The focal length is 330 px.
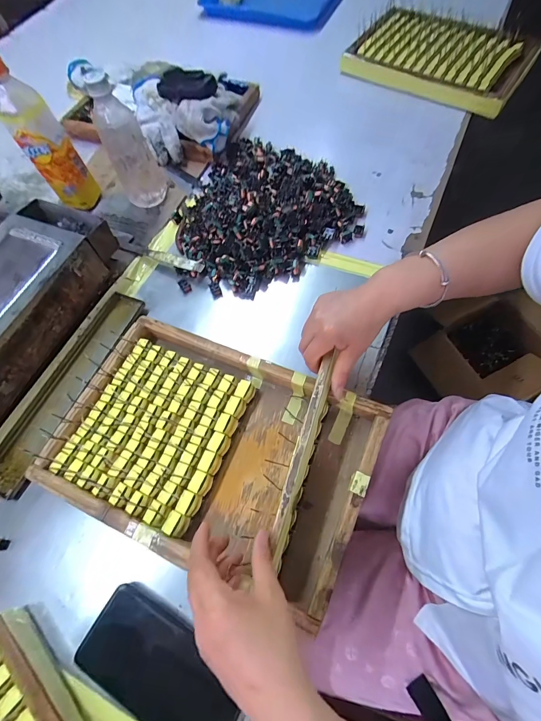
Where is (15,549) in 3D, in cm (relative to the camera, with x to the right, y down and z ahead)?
(-29.1, 21.9, 38.4)

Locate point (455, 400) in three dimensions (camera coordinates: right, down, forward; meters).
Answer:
(0.275, 0.060, 0.468)

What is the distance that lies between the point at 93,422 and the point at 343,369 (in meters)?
0.307

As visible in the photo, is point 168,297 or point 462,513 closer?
point 462,513

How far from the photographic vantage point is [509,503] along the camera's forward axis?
24.8 cm

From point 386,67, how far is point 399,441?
0.749m

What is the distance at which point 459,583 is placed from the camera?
0.983ft

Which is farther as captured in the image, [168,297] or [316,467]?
[168,297]

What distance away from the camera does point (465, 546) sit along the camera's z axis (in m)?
0.304

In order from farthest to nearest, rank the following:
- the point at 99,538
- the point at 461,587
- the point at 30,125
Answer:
the point at 30,125 → the point at 99,538 → the point at 461,587

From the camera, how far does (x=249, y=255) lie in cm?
51.0

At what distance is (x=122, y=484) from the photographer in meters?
0.371

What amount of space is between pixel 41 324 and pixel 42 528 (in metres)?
0.250

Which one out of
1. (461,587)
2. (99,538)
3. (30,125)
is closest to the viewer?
(461,587)

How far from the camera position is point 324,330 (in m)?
0.343

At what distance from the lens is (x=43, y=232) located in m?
0.467

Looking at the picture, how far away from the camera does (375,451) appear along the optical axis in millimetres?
348

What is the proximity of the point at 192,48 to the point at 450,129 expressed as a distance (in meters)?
0.826

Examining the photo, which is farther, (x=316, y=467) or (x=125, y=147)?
(x=125, y=147)

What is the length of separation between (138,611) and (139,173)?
61.0 cm

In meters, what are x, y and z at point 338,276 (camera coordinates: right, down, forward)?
(0.107, -0.129, 0.511)

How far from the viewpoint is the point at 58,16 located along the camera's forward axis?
105.9 centimetres

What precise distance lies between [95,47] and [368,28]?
0.913 metres
